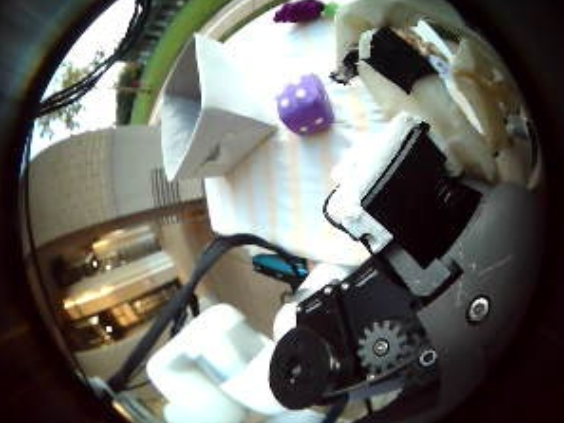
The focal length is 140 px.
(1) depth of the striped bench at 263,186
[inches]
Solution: 12.6
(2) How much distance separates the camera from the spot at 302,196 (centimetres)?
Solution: 27.2
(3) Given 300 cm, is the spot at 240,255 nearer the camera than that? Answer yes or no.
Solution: Yes.
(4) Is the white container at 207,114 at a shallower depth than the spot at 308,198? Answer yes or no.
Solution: Yes.
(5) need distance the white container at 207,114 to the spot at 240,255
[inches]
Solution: 72.8
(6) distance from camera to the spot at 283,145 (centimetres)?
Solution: 26.8
